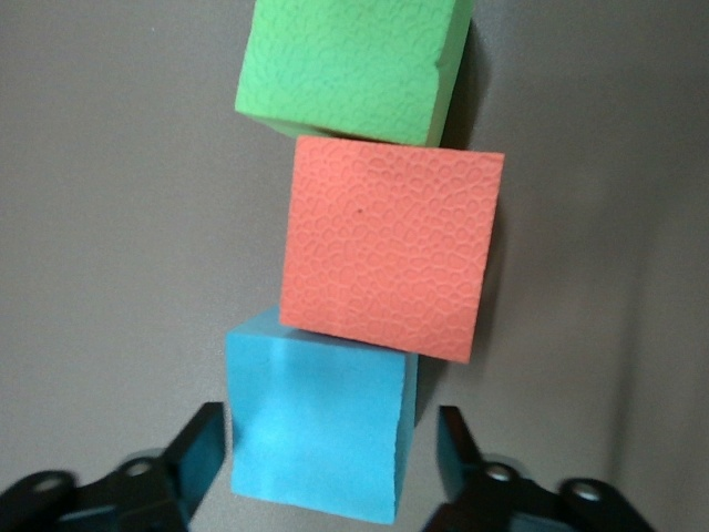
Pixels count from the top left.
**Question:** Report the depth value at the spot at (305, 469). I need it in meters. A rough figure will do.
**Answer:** It's about 0.14 m away.

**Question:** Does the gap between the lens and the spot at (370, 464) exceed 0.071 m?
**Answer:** Yes

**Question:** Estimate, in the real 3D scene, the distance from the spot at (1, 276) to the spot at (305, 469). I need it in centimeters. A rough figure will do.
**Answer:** 18 cm

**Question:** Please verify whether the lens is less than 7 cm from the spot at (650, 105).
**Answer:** No

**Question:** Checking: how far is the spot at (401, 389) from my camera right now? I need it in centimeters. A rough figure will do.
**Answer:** About 13 cm from the camera.

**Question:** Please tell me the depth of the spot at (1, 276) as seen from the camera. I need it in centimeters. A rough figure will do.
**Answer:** The spot at (1, 276) sits about 21 cm away.

